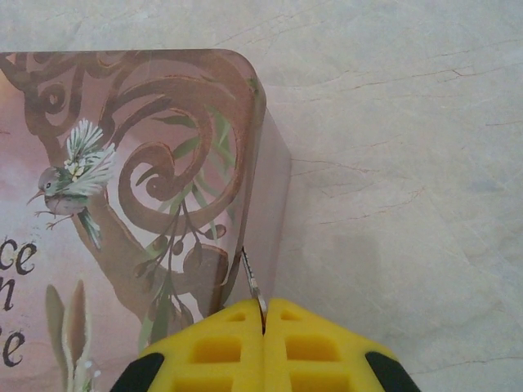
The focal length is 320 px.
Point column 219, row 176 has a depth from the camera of 9.5 centimetres.
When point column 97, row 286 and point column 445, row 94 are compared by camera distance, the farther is point column 445, row 94.
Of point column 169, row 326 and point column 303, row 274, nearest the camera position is point column 169, row 326.
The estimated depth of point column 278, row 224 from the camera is 16.1 centimetres.
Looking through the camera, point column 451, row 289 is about 14.7 centimetres away.
